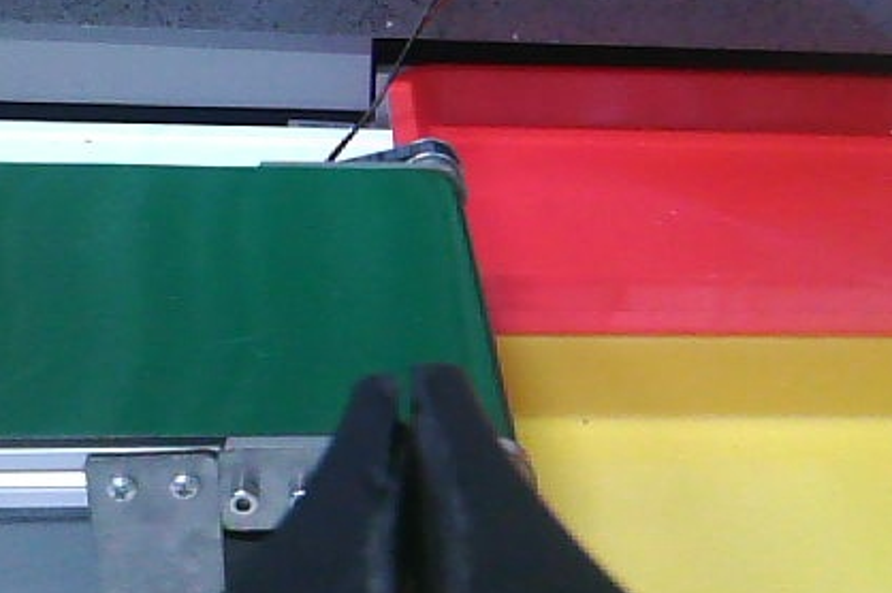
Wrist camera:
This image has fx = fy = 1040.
### In standard image coordinates, is the x value of the red tray near (645,201) less than half the image width?
no

### Looking at this photo directly, which side of the picture is the yellow tray near (848,513) on, left or right?
right

### If this photo were rotated 180 degrees, would the red tray near (645,201) end up right of centre?
no

